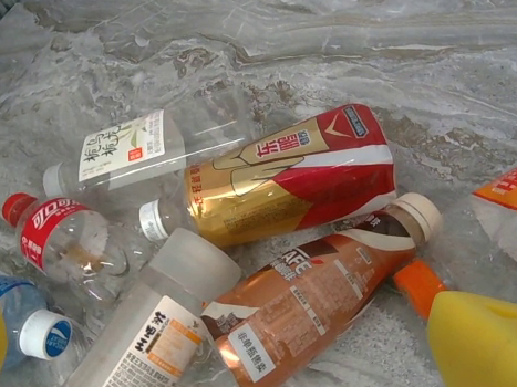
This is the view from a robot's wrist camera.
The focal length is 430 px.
[request] From the viewpoint of someone standing in front of the camera but facing away from the lens, on which side, left or right, does the brown bottle near (282, 315) sit relative to the orange cap near (417, 282)?
[reply] Left.
[request] Suppose someone pokes the orange cap near (417, 282) so it slides left in the picture; does it go toward the centre or away from the centre of the frame?
[reply] Toward the centre.
